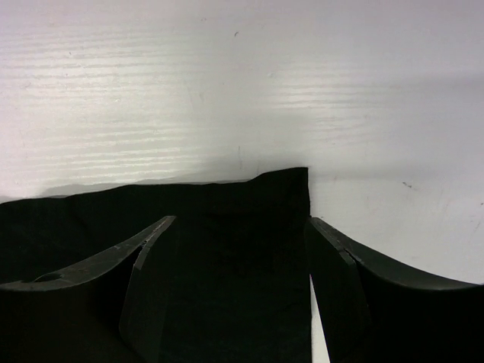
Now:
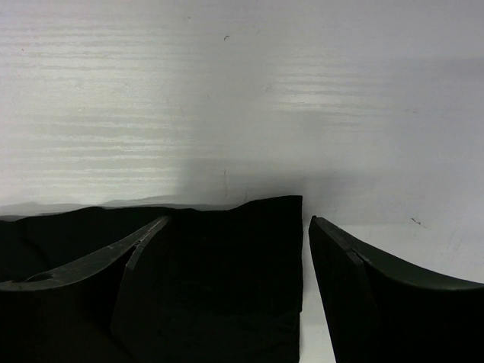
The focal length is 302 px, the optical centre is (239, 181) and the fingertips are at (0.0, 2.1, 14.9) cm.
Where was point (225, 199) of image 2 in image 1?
[241, 172]
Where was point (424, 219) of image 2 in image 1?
[415, 182]
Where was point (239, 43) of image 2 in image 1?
[247, 39]
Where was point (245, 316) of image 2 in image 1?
[262, 278]
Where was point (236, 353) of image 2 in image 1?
[255, 314]
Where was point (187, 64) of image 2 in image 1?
[205, 58]
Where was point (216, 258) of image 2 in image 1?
[235, 226]
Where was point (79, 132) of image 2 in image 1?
[115, 119]
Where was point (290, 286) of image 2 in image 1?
[301, 250]
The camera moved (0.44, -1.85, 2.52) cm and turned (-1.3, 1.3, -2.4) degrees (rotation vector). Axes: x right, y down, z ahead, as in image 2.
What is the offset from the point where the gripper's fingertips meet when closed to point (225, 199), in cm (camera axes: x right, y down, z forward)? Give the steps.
In image 1: (241, 172)
Lens distortion: small
Corrected for the turn = (241, 172) rotated by (1.3, -1.3, 2.4) degrees = (235, 165)
Disparity in y = 165 - 199 = -34 px
Pixels from centre = 165 - 181 = -16 px
Depth = (focal length * move down - pixels from centre * move ahead) / disparity = (302 * (-1.85) - (-16) * 2.52) / (-34) = (-558.7 - (-40.32)) / (-34) = -518.38 / (-34) = 15.2 cm
Right of the camera = (x - centre x) * depth / focal length = (225 - 239) * 15.2 / 302 = -0.7 cm
Down from the camera = (y - centre y) * depth / focal length = (199 - 181) * 15.2 / 302 = 0.9 cm
From the fingertips = (right, down, depth) - fingertips = (-0.7, 0.9, 15.2) - (0.0, 2.1, 14.9) = (-0.7, -1.2, 0.3) cm
Between the fingers? maybe
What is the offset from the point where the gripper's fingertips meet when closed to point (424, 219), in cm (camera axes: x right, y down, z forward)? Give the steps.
In image 1: (415, 182)
Lens distortion: small
Corrected for the turn = (415, 182) rotated by (1.3, -1.3, 2.4) degrees = (406, 182)
Disparity in y = 182 - 219 = -37 px
Pixels from centre = 182 - 181 = 1 px
Depth = (focal length * move down - pixels from centre * move ahead) / disparity = (302 * (-1.85) - 1 * 2.52) / (-37) = (-558.7 - 2.52) / (-37) = -561.22 / (-37) = 15.2 cm
Right of the camera: about 9.5 cm
Down from the camera: about 2.0 cm
From the fingertips = (right, down, depth) - fingertips = (9.5, 2.0, 15.2) - (0.0, 2.1, 14.9) = (9.5, -0.1, 0.3) cm
Between the fingers? no
